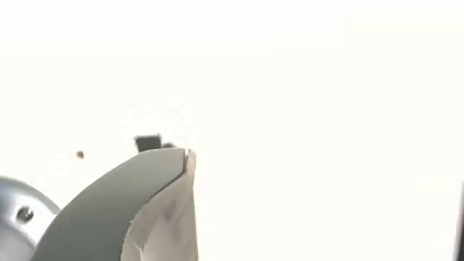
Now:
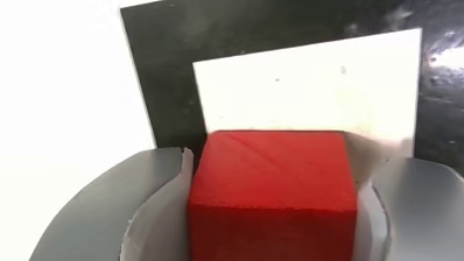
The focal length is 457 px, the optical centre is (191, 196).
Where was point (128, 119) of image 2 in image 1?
[444, 229]
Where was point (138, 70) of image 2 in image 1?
[460, 208]
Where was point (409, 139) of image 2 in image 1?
out of view
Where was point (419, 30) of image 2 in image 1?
out of view
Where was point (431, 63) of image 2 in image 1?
out of view
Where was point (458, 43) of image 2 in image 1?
out of view
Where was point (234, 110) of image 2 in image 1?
out of view
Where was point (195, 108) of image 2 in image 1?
out of view
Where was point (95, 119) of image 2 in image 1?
[423, 228]
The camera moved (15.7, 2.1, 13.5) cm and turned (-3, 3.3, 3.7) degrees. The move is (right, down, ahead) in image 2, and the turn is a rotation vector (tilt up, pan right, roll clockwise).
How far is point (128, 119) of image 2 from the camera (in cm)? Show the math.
Same point in image 1: (444, 229)
Lens distortion: small
Corrected for the turn = (444, 229) rotated by (3, -3.3, -3.7) degrees = (411, 189)
Shift in x = 411 - 128 = 283 px
Pixels from centre = 411 - 191 = 220 px
Depth = (focal length * move right - pixels from centre * move ahead) / shift = (457 * 15.7 - 220 * 13.5) / 283 = (7174.9 - 2970) / 283 = 4204.9 / 283 = 14.9 cm
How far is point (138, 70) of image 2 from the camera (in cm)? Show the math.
Same point in image 1: (460, 208)
Lens distortion: small
Corrected for the turn = (460, 208) rotated by (3, -3.3, -3.7) degrees = (425, 168)
Shift in x = 425 - 138 = 287 px
Pixels from centre = 425 - 191 = 234 px
Depth = (focal length * move right - pixels from centre * move ahead) / shift = (457 * 15.7 - 234 * 13.5) / 287 = (7174.9 - 3159) / 287 = 4015.9 / 287 = 14.0 cm
